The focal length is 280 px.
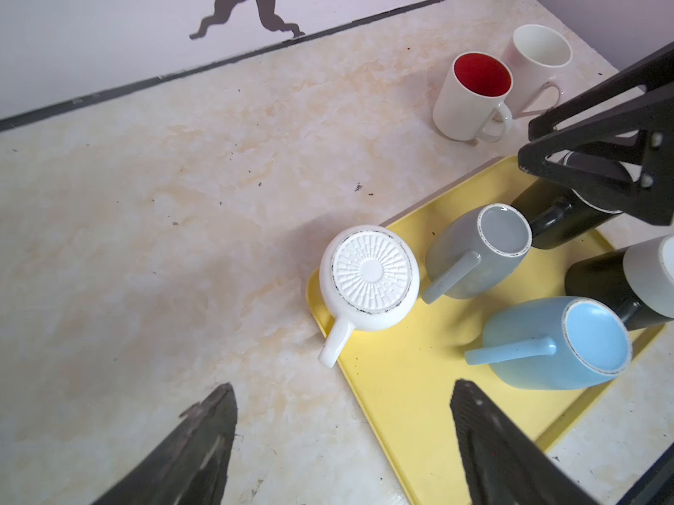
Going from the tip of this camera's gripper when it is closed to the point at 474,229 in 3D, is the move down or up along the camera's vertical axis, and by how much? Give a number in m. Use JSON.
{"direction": "up", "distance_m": 0.067}

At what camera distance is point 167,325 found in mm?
314

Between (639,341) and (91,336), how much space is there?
0.618 meters

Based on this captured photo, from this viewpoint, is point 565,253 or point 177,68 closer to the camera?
point 565,253

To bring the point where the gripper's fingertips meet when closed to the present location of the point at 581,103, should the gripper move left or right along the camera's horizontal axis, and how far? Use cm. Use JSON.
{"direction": "right", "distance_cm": 15.8}

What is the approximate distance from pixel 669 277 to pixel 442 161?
264mm

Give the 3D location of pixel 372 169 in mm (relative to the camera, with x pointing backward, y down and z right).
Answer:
(-401, -112, 51)

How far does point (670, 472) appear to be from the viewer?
0.292 m

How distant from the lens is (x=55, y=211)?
350 millimetres

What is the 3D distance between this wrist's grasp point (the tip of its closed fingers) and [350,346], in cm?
22.4

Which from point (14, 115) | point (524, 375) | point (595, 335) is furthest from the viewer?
point (14, 115)

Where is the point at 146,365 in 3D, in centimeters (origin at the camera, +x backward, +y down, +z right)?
(-30.0, 10.9, -19.7)

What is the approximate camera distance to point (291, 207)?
0.372 metres

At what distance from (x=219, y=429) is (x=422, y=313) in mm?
280

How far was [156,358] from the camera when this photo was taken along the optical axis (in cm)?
30.2

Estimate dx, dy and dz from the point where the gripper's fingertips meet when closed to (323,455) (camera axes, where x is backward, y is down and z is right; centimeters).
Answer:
(-18.5, 13.8, -1.5)

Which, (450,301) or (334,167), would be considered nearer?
(450,301)

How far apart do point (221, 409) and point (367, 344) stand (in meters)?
0.242

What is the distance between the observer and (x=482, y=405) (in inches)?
3.32

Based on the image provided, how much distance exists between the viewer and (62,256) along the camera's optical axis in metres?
0.332

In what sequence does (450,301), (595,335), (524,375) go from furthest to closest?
(450,301)
(524,375)
(595,335)

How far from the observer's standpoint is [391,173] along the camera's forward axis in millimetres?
401

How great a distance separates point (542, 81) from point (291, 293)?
0.424 meters

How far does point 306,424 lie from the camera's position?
29.0 centimetres

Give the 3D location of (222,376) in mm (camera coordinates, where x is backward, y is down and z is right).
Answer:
(-301, 120, -118)

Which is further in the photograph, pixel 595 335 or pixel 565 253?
pixel 565 253

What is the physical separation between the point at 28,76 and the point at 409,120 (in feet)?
1.770
